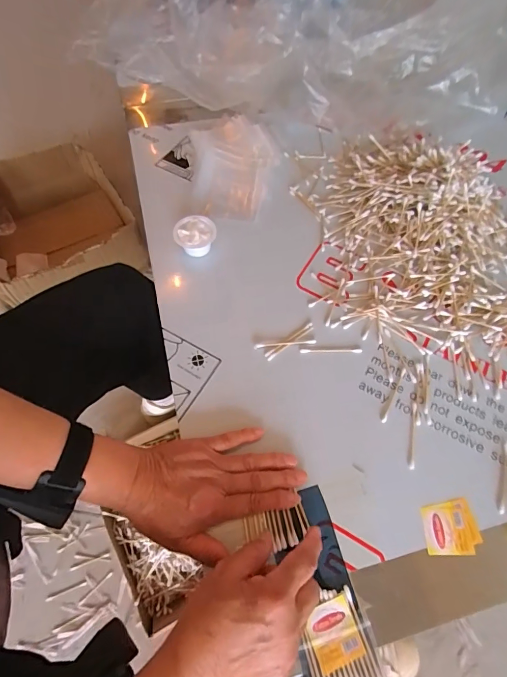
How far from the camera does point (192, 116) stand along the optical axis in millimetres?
648

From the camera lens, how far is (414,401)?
1.382ft

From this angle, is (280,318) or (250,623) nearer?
(250,623)

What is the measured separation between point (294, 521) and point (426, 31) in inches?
28.30

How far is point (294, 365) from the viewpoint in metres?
0.434

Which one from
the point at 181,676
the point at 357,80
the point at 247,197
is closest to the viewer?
the point at 181,676

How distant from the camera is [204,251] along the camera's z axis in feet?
1.609

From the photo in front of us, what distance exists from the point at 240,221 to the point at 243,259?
2.53 inches

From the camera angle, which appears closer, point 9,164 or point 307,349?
point 307,349

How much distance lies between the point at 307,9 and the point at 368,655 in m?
0.888

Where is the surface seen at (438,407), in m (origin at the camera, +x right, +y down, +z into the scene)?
(0.201, 0.075, 0.419)

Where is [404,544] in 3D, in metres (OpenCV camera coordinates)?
(0.140, 0.191, 0.357)

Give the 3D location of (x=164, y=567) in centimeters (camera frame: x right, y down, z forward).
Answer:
(-15.7, 40.4, 67.8)

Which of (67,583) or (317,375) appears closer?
(317,375)

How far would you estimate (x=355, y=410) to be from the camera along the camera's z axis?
16.40 inches

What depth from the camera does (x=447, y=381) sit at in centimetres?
43.4

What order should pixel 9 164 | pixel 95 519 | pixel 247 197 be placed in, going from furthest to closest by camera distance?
pixel 9 164
pixel 95 519
pixel 247 197

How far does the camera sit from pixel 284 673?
0.272m

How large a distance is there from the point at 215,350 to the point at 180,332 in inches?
1.93

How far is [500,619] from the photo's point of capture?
694mm

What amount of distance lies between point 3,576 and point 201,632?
8.74 inches

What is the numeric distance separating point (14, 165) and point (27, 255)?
0.270 meters

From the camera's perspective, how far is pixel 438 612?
331 mm
